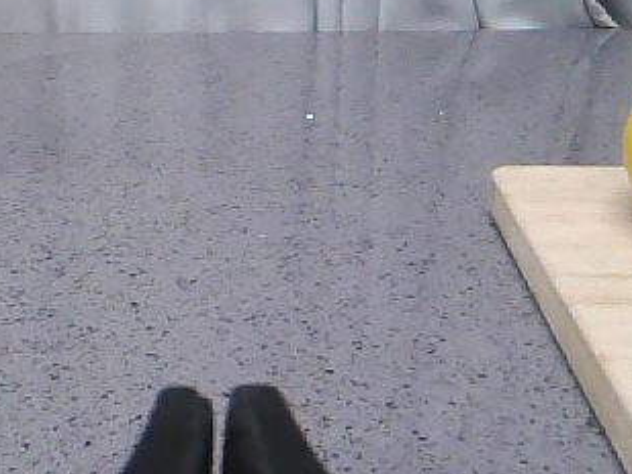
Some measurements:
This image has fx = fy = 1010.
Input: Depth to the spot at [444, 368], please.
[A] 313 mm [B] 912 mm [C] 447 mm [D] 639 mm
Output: [A] 313 mm
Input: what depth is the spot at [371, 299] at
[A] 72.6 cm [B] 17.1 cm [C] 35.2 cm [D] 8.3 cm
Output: [C] 35.2 cm
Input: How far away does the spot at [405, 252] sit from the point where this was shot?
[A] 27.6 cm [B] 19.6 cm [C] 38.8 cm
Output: [C] 38.8 cm
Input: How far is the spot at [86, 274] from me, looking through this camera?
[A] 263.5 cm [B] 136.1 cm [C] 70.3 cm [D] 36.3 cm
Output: [D] 36.3 cm
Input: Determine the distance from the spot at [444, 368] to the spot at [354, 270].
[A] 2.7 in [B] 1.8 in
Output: [A] 2.7 in
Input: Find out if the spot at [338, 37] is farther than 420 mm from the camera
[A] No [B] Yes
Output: [B] Yes
